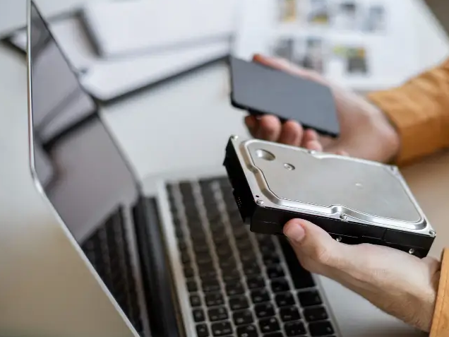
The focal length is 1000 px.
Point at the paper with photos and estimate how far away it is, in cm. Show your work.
Position in the image: (330, 30)
Endpoints: (242, 9), (416, 50)
Apparent size = sqrt((416 - 242)^2 + (50 - 9)^2) = 179 px
Physical size: about 18.6 cm
Distance = focal length * physical size / apparent size = 1000 * 18.6 / 179 = 103.9 cm
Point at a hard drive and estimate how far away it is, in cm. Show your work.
Position in the image: (325, 195)
Endpoints: (224, 163), (433, 231)
Apparent size = sqrt((433 - 224)^2 + (231 - 163)^2) = 220 px
Physical size: about 14.8 cm
Distance = focal length * physical size / apparent size = 1000 * 14.8 / 220 = 67.3 cm
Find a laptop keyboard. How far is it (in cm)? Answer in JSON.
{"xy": [243, 283], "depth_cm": 74.4}
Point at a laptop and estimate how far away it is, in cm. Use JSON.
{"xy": [193, 256], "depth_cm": 76.4}
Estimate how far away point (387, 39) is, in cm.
103.7
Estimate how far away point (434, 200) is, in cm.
83.5
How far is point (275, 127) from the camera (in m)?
0.777
